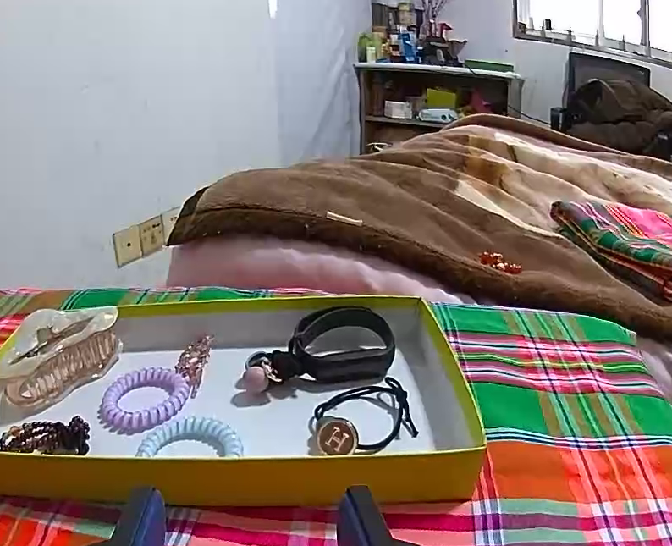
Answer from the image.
Seen from the camera, which is farther off, the point at x=485, y=184 or the point at x=472, y=140? Answer in a sentence.
=> Of the point at x=485, y=184 and the point at x=472, y=140, the one with the larger depth is the point at x=472, y=140.
Estimate the real-world distance between the point at x=472, y=140 and the point at x=464, y=432. Report lengths in centimeters. Roughly is fine. Answer in a sentence.
=> A string stretched from the point at x=472, y=140 to the point at x=464, y=432 would measure 99 centimeters.
Is the point at x=127, y=522 farther from the camera than the point at x=373, y=188, or is it the other way around? Answer in a sentence.
=> Seen from the camera, of the point at x=127, y=522 and the point at x=373, y=188 the further one is the point at x=373, y=188.
How far does the point at x=44, y=311 lie from the point of view of this shot? Report lengths in centimeters. Roughly is fine. Answer in a sentence.
=> Judging by eye, the point at x=44, y=311 is 30 centimeters from the camera.
